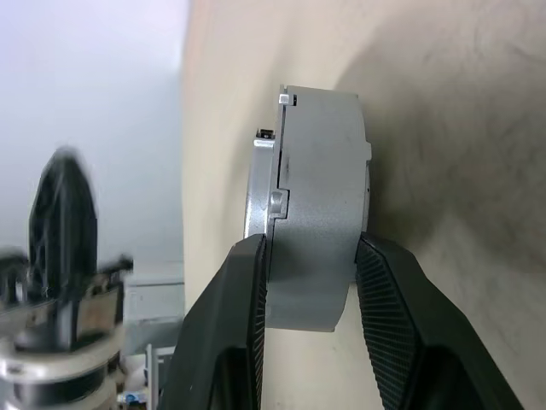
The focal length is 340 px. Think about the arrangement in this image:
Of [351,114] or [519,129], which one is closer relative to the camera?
[519,129]

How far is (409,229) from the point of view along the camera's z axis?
0.111 metres

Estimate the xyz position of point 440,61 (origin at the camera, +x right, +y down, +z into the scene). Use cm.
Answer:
(5.1, -4.3, 9.9)

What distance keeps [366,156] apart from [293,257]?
34 millimetres

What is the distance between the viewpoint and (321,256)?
0.300ft

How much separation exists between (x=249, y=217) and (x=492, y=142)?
66 millimetres

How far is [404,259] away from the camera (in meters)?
0.075

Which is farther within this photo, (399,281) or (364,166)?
(364,166)

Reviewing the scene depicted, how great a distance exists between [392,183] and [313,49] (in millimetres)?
101

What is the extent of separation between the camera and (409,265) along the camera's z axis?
0.240ft

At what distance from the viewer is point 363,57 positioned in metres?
0.138

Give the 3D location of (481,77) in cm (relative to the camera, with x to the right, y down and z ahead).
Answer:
(5.5, -3.3, 8.6)

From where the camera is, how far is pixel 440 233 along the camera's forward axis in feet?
0.326

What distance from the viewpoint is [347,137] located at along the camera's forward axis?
3.77 inches

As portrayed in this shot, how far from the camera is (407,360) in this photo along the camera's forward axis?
0.206 ft

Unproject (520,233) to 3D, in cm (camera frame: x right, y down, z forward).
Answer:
(5.8, 0.6, 7.7)

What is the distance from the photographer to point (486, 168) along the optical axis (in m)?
0.085

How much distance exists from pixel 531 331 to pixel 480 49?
7.0 cm

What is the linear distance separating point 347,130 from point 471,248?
0.151 ft

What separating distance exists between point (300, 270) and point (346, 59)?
0.339ft

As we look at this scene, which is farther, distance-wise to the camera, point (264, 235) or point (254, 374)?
point (264, 235)
